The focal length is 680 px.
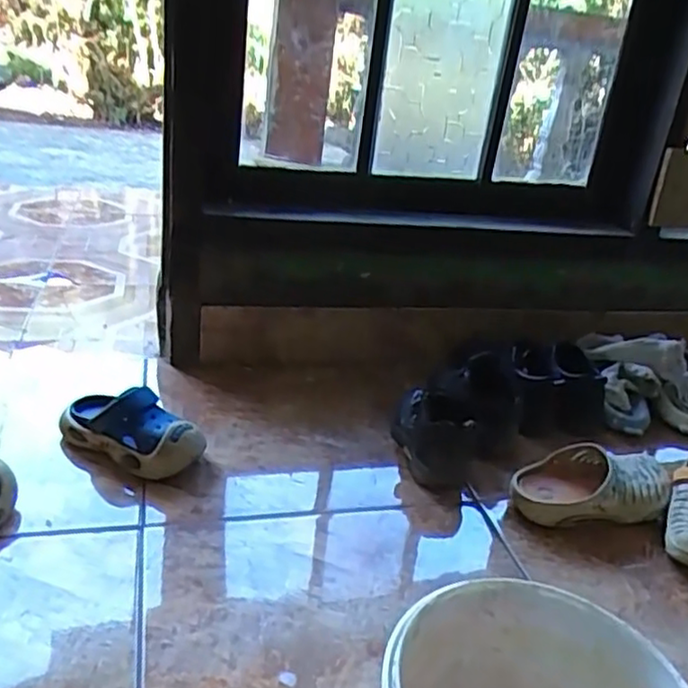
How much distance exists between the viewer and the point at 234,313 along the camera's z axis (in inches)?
41.82

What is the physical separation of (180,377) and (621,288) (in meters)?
0.78

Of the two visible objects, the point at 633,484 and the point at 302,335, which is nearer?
the point at 633,484

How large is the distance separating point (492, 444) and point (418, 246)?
36.1 centimetres

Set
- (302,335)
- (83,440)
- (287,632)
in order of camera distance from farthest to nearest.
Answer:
(302,335), (83,440), (287,632)

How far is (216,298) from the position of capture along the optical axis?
1.09 m

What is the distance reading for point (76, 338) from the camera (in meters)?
1.24

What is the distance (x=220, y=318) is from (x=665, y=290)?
2.621 feet

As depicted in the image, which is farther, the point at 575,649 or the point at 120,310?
the point at 120,310

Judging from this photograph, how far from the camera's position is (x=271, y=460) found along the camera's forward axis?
2.931ft

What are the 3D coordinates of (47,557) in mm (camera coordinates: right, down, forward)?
(-303, 218, 695)

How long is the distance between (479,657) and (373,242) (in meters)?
0.72

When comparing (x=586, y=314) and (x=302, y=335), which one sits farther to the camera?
(x=586, y=314)

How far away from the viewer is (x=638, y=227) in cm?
120.5

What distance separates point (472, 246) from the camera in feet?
3.82

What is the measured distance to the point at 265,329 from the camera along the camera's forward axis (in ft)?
3.54

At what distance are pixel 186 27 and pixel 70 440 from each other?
0.56 meters

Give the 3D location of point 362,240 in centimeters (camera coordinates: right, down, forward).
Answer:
(2.9, -16.6, 108.7)

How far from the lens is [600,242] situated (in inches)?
47.76

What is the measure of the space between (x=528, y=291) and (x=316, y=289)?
363 mm

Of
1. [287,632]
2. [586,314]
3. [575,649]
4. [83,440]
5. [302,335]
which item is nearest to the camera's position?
[575,649]

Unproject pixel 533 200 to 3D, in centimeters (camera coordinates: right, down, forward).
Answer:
(33.6, -25.5, 121.0)

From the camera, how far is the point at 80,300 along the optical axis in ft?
4.56
